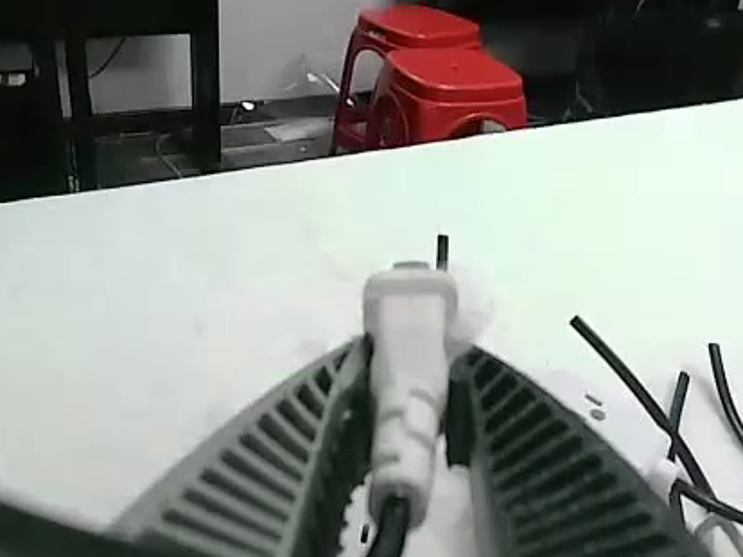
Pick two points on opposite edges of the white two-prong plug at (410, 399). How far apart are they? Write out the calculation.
True size ≈ 4.2 cm
Endpoints: (410, 261), (410, 529)
Size in the image = 529 - 261 = 268 px
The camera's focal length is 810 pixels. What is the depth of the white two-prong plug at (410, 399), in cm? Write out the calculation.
Depth = focal length × true size / size in the image = 810 × 4.2 / 268 = 12.7 cm
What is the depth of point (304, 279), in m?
0.40
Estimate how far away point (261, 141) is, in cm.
220.7
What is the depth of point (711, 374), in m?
0.36
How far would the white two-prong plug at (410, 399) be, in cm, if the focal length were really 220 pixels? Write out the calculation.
Depth = focal length × true size / size in the image = 220 × 4.2 / 268 = 3.4 cm
